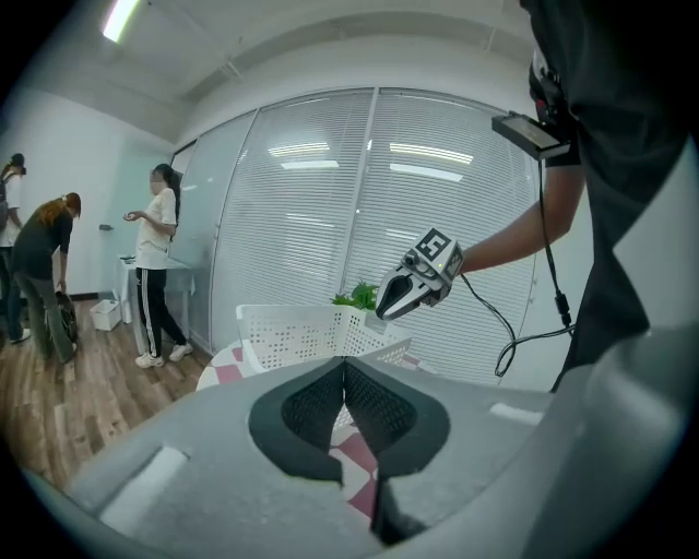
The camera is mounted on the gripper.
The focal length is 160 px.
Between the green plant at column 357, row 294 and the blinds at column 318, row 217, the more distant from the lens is the blinds.
